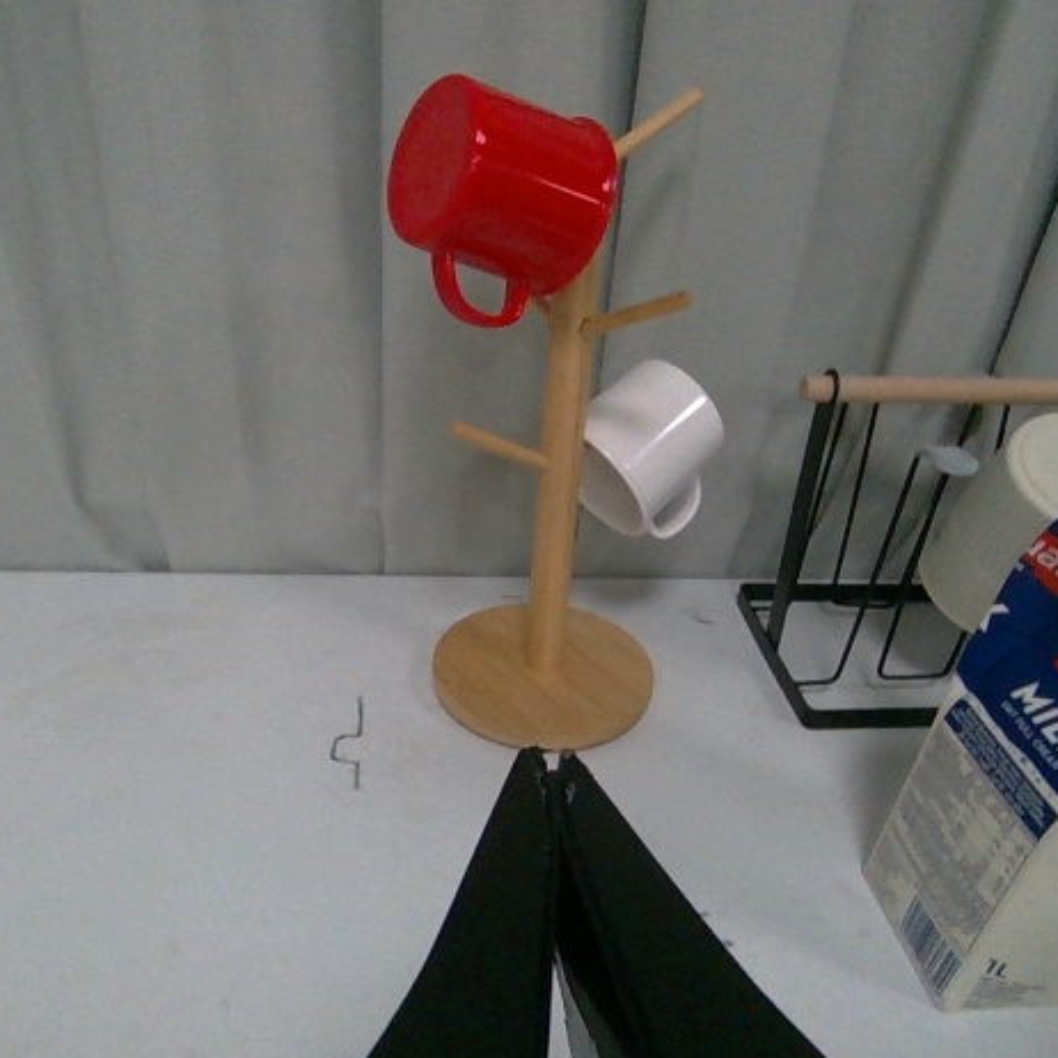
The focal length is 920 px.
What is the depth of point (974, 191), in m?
0.46
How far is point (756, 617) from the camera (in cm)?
57.4
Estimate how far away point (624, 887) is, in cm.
7.6
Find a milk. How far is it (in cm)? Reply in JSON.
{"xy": [1054, 754], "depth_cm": 31.3}
